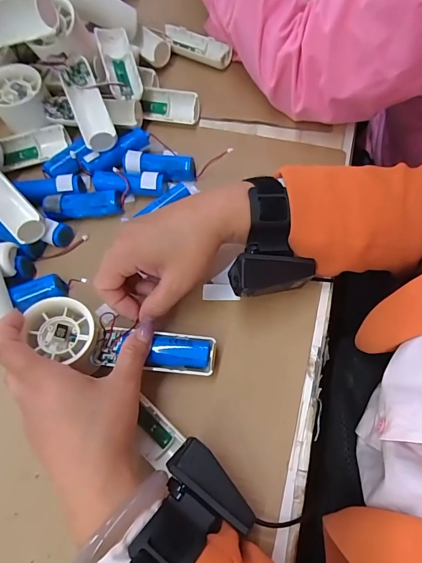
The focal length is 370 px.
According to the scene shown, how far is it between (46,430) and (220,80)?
418mm

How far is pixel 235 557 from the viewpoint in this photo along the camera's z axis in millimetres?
210

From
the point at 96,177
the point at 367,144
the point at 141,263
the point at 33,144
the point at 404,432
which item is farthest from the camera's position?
the point at 367,144

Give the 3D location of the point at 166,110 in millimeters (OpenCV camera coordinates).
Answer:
(-47, -190, 451)

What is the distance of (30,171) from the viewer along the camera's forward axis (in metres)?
0.438

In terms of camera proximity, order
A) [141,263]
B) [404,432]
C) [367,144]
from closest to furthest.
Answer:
1. [404,432]
2. [141,263]
3. [367,144]

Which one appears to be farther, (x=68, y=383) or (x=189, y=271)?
(x=189, y=271)

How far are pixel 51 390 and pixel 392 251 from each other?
28.4 cm

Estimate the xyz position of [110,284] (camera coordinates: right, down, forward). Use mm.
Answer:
(-77, 5, 303)

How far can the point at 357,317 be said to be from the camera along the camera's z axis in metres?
0.412

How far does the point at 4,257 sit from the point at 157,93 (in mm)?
243

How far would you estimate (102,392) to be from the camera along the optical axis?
247 millimetres

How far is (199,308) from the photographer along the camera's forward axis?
0.346m

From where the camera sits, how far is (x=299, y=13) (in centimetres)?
36.9

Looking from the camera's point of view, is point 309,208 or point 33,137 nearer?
point 309,208

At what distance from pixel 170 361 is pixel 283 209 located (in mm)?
153

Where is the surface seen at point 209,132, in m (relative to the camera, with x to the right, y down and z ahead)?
(0.002, -0.164, 0.439)

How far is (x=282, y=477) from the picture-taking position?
274mm

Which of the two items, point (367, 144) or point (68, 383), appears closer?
point (68, 383)

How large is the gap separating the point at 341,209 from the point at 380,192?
0.115 ft

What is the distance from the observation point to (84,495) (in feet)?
0.697

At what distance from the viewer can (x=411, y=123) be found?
17.31 inches

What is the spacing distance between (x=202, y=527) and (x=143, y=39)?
0.523 metres
